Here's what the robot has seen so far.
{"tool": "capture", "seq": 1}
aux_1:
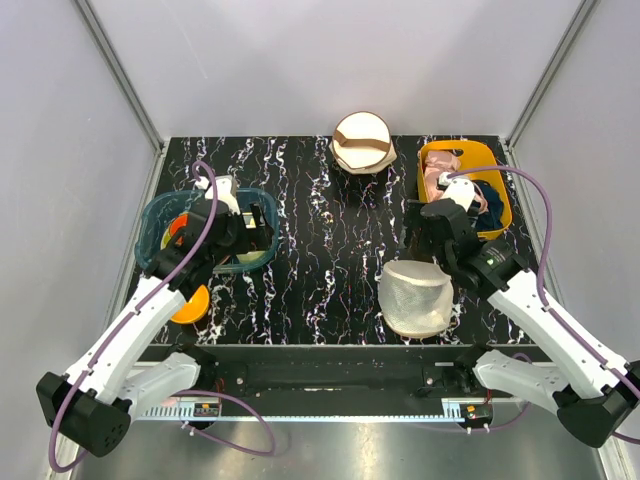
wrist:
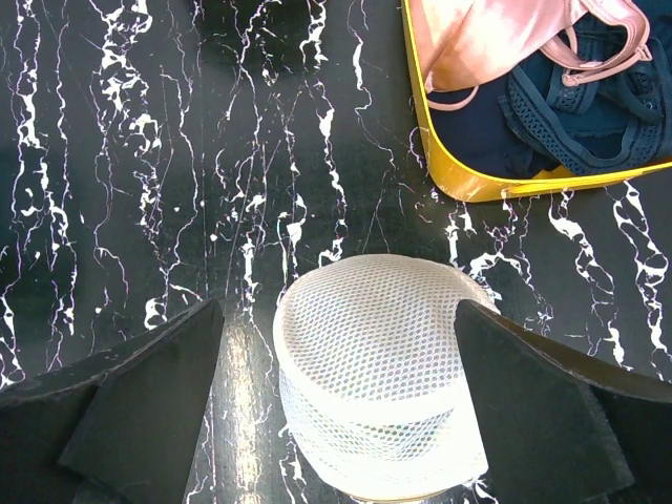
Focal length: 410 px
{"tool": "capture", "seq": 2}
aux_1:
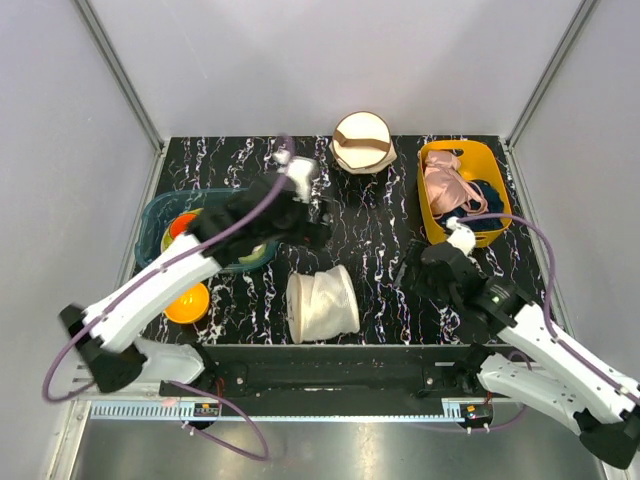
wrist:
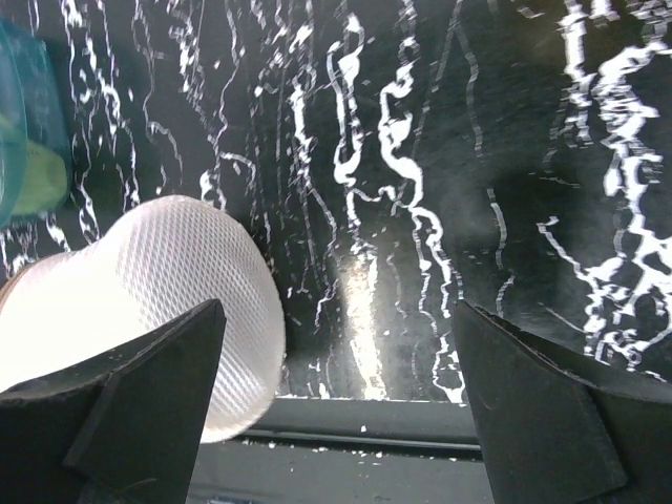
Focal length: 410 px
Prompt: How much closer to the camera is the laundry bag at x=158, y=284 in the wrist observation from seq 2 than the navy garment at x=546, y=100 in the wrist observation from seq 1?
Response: 84 millimeters

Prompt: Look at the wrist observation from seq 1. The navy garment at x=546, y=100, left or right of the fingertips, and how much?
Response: 166 millimeters right

